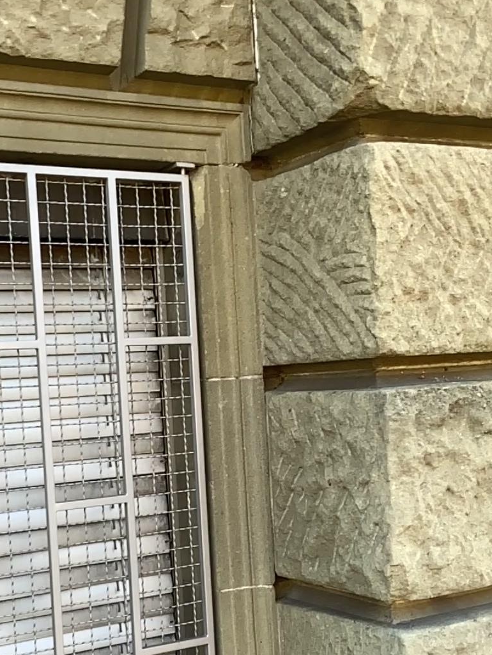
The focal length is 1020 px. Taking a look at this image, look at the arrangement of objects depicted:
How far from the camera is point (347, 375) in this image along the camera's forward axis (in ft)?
7.52

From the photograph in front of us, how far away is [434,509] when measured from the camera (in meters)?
2.13

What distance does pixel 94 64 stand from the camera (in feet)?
7.34

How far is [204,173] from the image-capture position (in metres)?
2.40

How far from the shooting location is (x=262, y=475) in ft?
7.83

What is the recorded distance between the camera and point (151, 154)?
2.33 m

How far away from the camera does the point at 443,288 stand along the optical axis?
2210 millimetres

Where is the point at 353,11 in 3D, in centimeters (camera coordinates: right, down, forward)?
(21, -64, 213)

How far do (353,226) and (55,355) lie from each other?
0.74m

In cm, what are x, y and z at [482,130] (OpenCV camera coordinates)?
(52, -43, 233)

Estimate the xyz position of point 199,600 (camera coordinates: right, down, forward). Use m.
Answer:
(-0.11, 0.67, 2.46)

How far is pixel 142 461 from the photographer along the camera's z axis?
2393 mm

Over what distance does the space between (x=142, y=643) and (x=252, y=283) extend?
0.90 meters

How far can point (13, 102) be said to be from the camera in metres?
2.16
